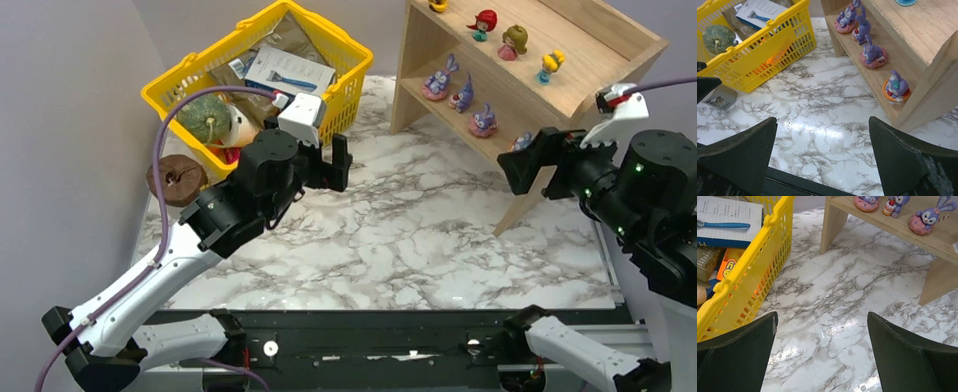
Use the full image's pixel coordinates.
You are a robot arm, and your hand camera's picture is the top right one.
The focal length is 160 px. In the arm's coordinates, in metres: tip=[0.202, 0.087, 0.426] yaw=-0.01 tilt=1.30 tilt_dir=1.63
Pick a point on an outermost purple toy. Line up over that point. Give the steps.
Outermost purple toy: pixel (896, 87)
Spot straight below the gripper: (854, 155)
Offset right in the image ≈ 0.099 m
Offset up in the image ≈ 0.087 m
Image right, in the arm's axes = (cos(yaw), sin(yaw)) = (cos(-0.01), sin(-0.01)) = (1.000, -0.010)
Image up, in the arm's axes = (-sin(yaw), cos(yaw)) = (0.010, 1.000)
Move = offset right × image right + offset up × image up = 0.099 × (1.000, -0.010) + 0.087 × (0.010, 1.000) = (0.100, 0.086) m
Goal = tip + move = (0.202, 0.087) + (0.100, 0.086) = (0.302, 0.173) m
Length of the move = √(0.100² + 0.086²) = 0.132 m
Lined up before the move (within 0.02 m)? 0.132 ≥ 0.02, so no
